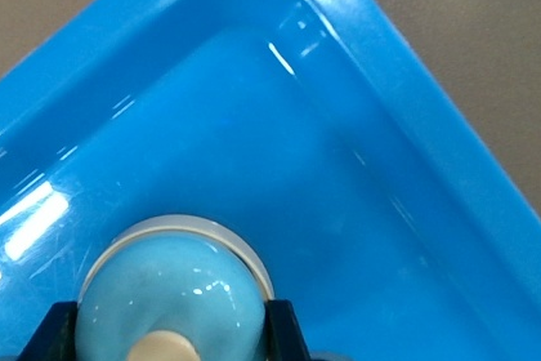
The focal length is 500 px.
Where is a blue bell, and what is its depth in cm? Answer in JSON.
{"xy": [173, 337], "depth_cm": 12.3}
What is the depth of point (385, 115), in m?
0.132
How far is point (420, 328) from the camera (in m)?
0.161
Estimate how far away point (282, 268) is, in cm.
16.4
